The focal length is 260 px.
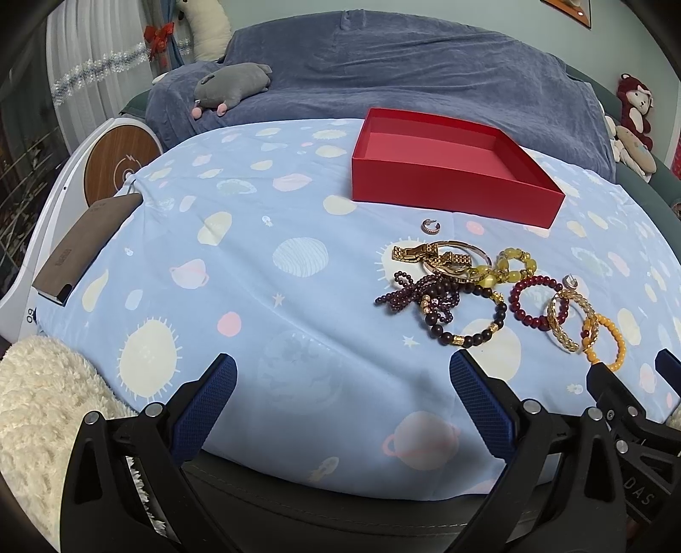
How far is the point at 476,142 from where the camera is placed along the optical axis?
38.3 cm

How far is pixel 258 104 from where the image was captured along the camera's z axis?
86.7 cm

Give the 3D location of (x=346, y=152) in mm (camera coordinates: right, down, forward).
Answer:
(8, -183, 357)

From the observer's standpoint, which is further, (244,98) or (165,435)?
(244,98)

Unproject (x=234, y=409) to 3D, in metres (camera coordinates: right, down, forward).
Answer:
(-0.063, 0.078, 0.131)

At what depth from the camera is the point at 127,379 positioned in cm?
13.5

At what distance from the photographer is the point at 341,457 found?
11.3cm

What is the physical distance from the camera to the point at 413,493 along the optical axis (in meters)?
0.096

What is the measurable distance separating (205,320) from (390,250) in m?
0.156

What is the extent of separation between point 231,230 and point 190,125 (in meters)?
1.032

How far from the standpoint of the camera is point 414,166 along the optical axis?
22.3 cm

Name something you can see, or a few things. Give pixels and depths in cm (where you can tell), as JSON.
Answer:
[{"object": "gold watch", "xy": [434, 255], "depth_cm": 20.4}, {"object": "brown case", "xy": [85, 247]}, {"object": "gold cuff", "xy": [568, 319]}, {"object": "dark red bead bracelet", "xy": [534, 302]}, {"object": "empty red box", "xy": [456, 170], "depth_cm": 21.6}, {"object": "black-and-gold bead bracelet", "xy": [473, 319]}]

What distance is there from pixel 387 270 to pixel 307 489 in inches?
6.34

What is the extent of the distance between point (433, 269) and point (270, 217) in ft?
0.532

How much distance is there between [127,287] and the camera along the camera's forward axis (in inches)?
7.65

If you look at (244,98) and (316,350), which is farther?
(244,98)

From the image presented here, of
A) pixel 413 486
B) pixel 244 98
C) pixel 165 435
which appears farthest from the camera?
pixel 244 98

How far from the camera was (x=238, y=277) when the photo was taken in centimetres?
19.8
